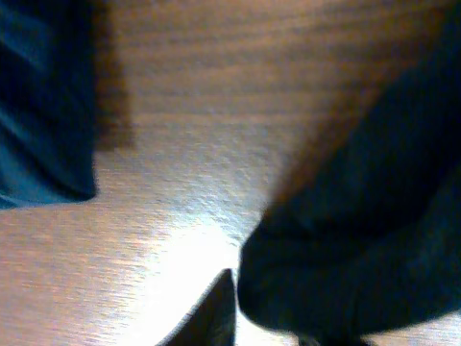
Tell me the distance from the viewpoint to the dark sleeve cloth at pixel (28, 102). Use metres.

approx. 0.082 m

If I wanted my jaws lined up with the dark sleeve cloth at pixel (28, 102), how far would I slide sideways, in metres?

left: 0.063 m

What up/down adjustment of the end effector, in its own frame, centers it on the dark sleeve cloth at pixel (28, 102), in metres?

up: 0.053 m

